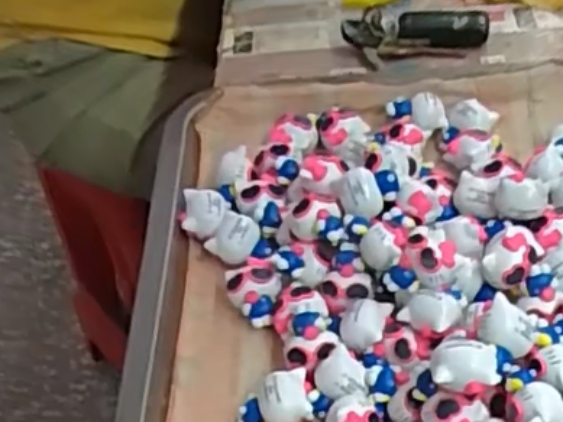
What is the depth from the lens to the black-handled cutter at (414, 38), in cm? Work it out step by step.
Edges: (340, 32), (490, 32)
Real size across the line of sight ≈ 9.7 cm
Size in the image = 490 - 340 = 150 px
Focal length ≈ 830 px
Depth = focal length * real size / size in the image = 830 * 9.7 / 150 = 53.7 cm
